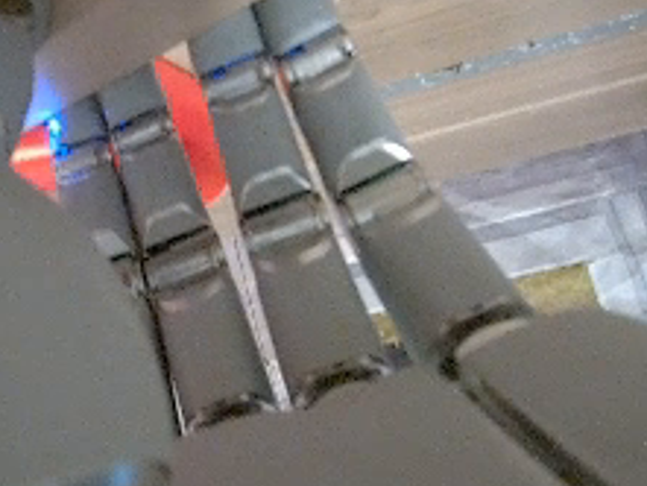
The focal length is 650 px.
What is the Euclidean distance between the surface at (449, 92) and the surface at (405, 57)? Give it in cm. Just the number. 6.9
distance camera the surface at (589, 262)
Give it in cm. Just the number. 58.3
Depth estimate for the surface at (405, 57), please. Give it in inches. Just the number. 10.5
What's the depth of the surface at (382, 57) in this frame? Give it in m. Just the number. 0.259
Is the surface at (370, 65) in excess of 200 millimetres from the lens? Yes
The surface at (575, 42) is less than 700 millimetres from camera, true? Yes
